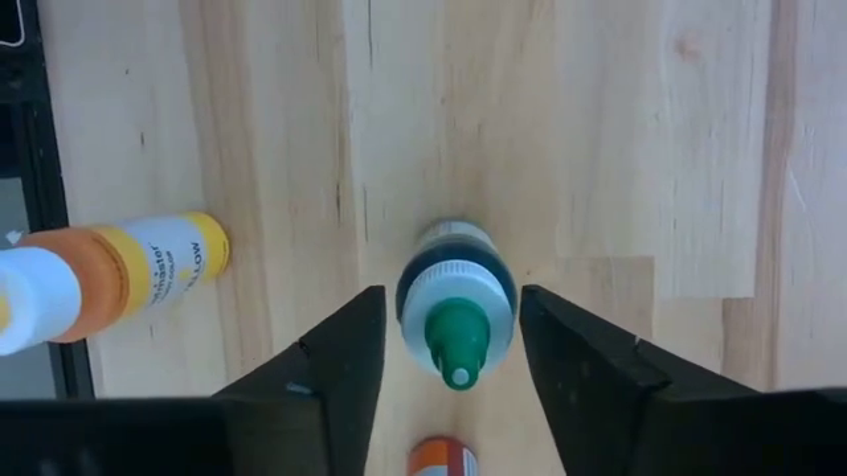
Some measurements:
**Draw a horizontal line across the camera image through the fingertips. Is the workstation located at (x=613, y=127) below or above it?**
Above.

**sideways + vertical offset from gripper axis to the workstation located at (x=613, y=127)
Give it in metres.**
right 0.071, then up 0.035

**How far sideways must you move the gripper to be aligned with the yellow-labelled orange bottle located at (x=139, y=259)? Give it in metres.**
left 0.106

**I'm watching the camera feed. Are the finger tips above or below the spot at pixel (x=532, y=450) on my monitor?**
Above.

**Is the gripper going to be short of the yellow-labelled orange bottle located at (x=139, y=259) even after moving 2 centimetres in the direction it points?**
Yes.

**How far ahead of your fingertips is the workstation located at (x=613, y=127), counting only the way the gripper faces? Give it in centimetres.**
9.3

